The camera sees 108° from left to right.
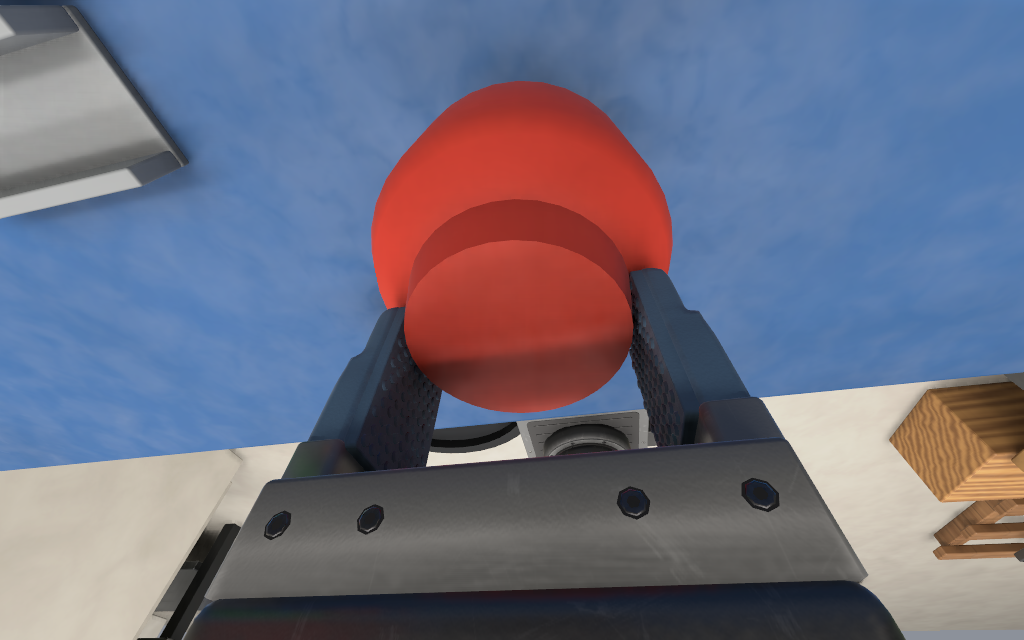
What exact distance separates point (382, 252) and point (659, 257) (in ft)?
0.293

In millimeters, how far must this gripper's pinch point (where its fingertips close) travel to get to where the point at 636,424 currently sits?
474

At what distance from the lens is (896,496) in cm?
251.4

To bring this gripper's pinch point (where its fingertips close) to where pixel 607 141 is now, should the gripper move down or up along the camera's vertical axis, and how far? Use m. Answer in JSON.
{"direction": "up", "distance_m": 0.055}

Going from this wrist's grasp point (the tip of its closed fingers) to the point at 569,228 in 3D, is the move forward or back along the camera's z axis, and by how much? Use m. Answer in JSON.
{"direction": "back", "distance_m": 0.034}

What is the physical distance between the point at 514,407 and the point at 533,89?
0.360ft

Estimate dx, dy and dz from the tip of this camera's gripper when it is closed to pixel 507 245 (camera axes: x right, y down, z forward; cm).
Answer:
(-0.6, -2.2, -4.1)

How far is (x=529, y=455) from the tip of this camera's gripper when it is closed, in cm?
52.6

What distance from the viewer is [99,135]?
0.254 metres

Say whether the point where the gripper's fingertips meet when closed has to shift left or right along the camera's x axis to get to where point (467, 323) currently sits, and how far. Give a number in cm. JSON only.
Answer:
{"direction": "left", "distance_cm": 1.7}

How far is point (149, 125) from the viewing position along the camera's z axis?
249 mm

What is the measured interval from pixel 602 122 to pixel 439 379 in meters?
0.095

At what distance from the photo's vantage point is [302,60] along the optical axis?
9.06 inches

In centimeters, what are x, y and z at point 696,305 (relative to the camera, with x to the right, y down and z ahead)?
(16.8, -1.3, 34.2)

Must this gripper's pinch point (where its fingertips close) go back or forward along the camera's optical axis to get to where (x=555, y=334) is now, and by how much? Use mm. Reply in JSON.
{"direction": "back", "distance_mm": 24}

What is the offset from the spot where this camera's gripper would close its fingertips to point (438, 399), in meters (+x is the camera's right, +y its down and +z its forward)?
(-0.032, 0.025, 0.007)

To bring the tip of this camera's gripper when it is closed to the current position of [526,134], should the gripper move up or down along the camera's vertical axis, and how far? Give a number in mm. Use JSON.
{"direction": "up", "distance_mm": 54}

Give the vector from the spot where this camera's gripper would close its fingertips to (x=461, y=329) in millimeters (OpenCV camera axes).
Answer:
(-19, -1, -24)

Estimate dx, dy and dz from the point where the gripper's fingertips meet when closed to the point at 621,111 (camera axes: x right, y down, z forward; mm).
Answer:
(66, -139, 112)

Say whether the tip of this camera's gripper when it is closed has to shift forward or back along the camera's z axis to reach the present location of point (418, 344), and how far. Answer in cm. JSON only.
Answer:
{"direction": "back", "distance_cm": 1.9}
